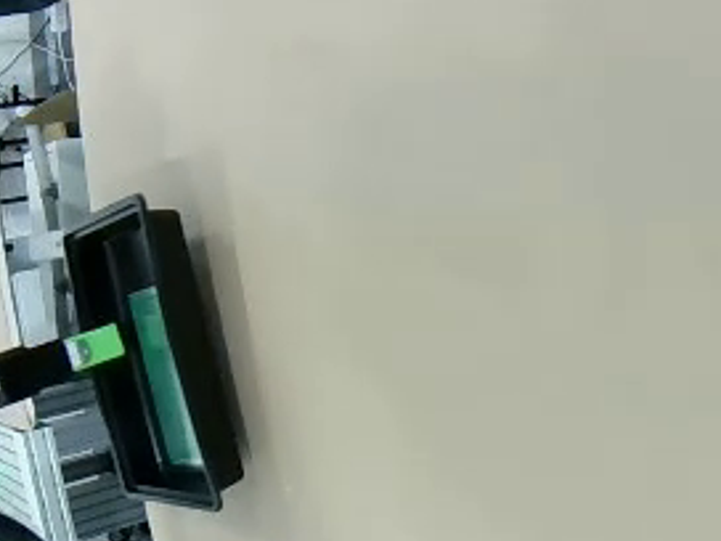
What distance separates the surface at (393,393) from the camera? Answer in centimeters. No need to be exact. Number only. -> 45
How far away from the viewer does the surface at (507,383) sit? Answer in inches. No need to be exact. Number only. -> 15
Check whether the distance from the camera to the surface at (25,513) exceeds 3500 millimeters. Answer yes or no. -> No.
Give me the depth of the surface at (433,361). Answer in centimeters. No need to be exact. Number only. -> 42
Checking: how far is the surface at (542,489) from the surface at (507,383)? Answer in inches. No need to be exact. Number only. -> 2
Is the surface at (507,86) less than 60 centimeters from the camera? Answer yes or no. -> Yes.
